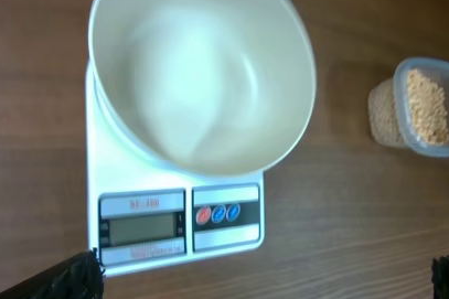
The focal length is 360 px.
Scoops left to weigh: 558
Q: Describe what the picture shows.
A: An empty white bowl rests on a white digital scale on a brown surface, with a clear container of small tan pieces to the right and dark gripper tips at the lower edges.
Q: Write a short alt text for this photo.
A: A white bowl sits on a digital kitchen scale on a brown wood-look surface.
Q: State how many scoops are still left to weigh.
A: 558 scoops
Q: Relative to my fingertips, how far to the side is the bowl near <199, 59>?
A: left by 6.5 cm
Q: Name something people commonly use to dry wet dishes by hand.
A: A dish towel
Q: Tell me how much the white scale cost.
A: I can't tell its price from the photo.
